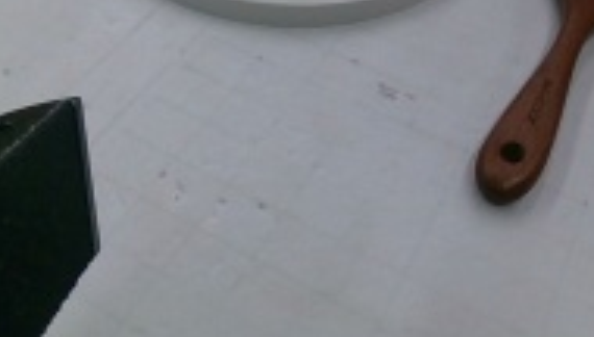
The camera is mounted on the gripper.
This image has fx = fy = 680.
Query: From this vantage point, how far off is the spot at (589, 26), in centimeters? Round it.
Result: 29 centimeters
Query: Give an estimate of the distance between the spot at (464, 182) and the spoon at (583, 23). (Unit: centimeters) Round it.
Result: 10 centimeters
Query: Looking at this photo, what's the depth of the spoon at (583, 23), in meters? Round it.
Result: 0.29 meters
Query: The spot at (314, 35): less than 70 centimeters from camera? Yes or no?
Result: Yes
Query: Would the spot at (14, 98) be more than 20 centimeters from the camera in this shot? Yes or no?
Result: Yes
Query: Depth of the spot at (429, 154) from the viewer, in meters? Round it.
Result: 0.26 meters
